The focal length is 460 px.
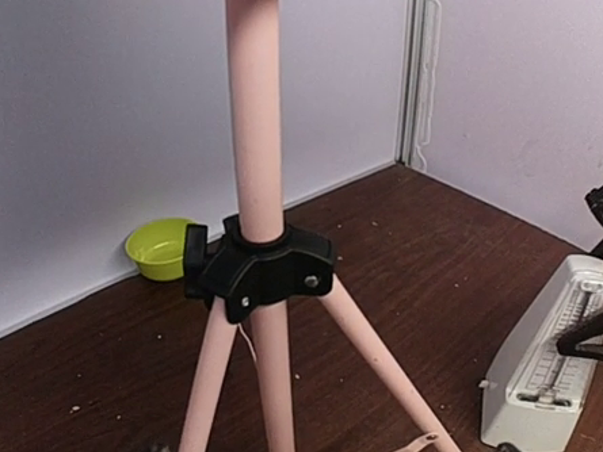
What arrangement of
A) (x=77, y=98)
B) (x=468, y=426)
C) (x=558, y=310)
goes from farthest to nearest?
(x=77, y=98) → (x=468, y=426) → (x=558, y=310)

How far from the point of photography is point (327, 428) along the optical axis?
0.424 m

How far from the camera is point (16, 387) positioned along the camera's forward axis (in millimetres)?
450

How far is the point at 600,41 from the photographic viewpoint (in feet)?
1.910

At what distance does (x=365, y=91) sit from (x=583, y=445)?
69.8 centimetres

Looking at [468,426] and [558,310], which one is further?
[468,426]

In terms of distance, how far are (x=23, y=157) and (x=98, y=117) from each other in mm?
111

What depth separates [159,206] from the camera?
2.149 feet

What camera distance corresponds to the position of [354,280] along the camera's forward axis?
2.035ft

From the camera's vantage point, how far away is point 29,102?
1.558ft

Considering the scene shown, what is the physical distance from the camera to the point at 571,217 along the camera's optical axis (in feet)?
2.420

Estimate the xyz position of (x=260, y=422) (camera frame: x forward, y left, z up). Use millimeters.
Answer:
(432, 43, -199)

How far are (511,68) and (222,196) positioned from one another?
1.836ft

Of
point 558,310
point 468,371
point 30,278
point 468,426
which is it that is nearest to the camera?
point 558,310

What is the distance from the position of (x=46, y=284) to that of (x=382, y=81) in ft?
2.295

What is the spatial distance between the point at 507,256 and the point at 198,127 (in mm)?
509

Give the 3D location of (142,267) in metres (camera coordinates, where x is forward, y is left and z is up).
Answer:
(0.589, 0.214, -0.055)

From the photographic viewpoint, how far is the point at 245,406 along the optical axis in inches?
17.64

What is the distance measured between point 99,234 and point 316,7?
49.1 cm

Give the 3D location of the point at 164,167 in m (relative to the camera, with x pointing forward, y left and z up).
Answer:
(0.638, 0.198, 0.085)

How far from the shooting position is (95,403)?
0.443 metres

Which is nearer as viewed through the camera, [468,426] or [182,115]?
[468,426]

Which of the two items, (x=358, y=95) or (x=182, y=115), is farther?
(x=358, y=95)
